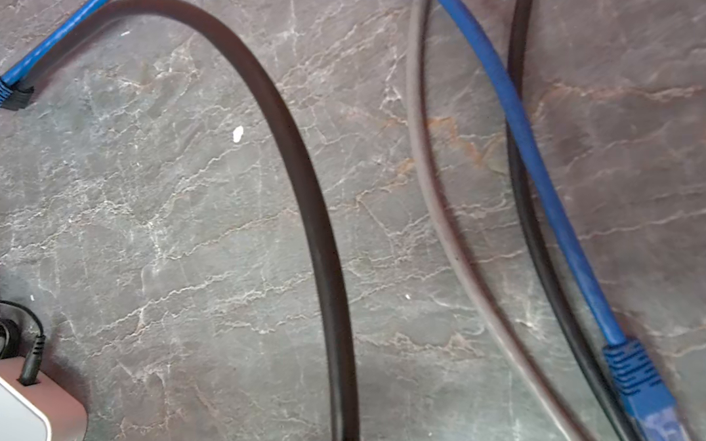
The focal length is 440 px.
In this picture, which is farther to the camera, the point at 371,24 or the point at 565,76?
the point at 371,24

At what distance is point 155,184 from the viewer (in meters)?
0.238

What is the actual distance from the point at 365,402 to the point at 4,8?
333 mm

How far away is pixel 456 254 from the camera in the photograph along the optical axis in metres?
0.175

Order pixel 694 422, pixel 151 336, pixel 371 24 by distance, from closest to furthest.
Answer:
pixel 694 422 → pixel 371 24 → pixel 151 336

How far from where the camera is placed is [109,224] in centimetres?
24.8

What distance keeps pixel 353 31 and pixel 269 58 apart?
0.044 m

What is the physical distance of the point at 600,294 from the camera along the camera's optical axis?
0.504 ft

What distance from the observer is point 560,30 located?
17.3 centimetres

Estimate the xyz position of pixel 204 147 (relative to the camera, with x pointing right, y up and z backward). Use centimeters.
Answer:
(-7.7, 3.5, -22.8)

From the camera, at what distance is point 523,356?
0.166 metres

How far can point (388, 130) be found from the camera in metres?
0.194

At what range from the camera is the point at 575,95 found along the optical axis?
0.555 ft

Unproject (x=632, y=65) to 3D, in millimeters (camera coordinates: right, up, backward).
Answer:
(100, 52, -164)

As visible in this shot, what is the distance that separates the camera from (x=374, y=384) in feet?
0.619

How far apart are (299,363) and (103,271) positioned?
131mm

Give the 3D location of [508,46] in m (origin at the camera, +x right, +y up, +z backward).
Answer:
(0.061, 0.064, -0.179)

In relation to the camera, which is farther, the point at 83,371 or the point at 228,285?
the point at 83,371

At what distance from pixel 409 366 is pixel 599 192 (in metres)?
0.096

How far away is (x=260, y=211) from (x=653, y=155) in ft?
0.526

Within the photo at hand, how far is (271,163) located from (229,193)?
0.027m

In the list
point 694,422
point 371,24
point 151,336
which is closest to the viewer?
point 694,422

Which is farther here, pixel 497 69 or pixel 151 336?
pixel 151 336
